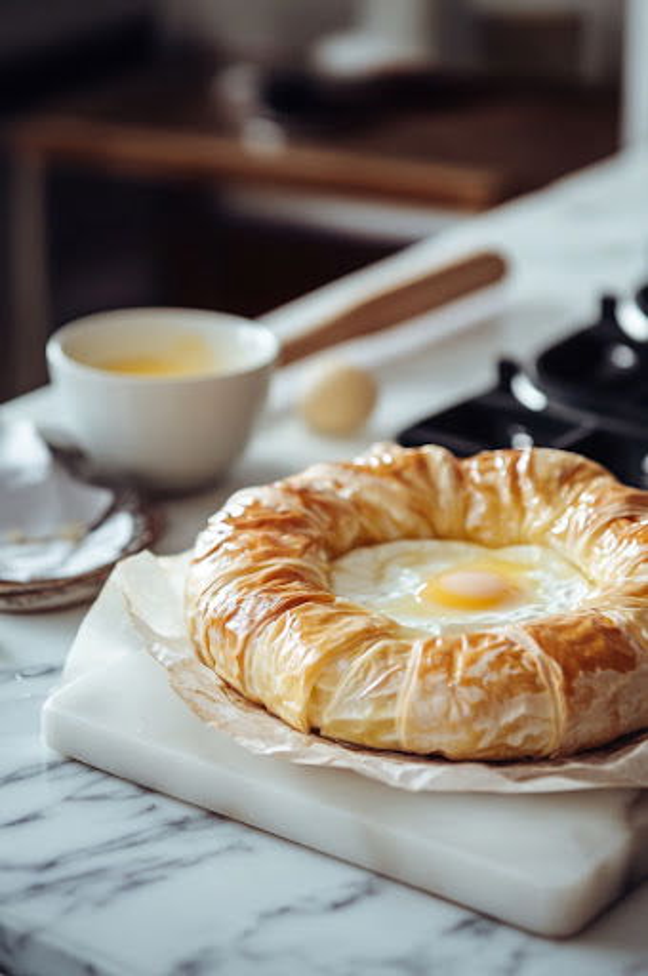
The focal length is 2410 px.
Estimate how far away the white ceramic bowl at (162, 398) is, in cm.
136.0
